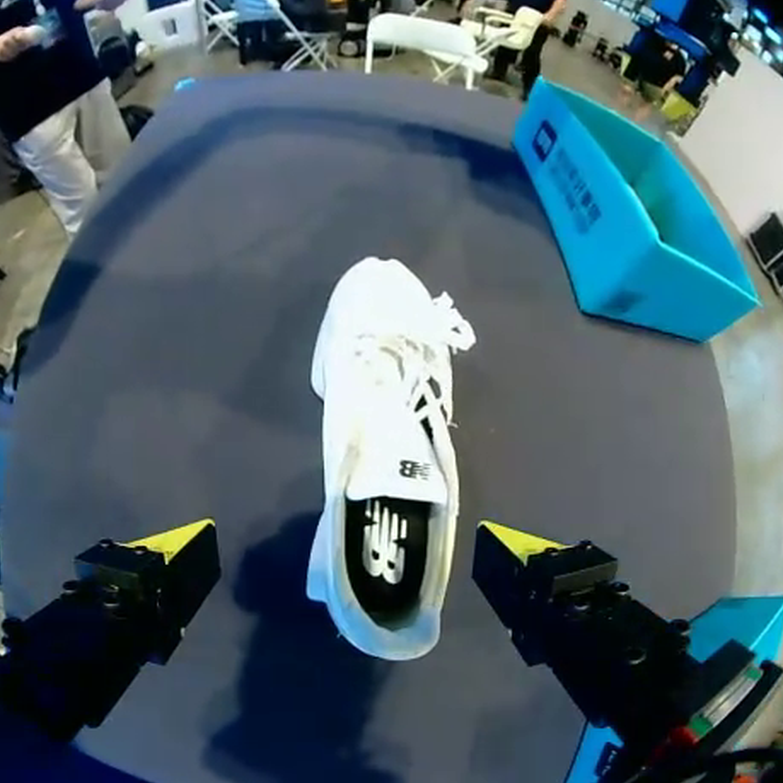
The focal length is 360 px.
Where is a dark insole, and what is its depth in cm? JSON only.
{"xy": [391, 560], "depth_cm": 18.1}
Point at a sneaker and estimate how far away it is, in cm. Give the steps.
Pixel: (384, 406)
Edges: (323, 453), (455, 466)
Size in the image = √((455 − 323)² + (466 − 453)²) = 133 px
True size ≈ 7.2 cm
Distance = focal length × true size / size in the image = 360 × 7.2 / 133 = 19.5 cm
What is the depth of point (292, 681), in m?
0.222
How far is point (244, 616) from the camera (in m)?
0.238
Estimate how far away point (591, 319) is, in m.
0.342
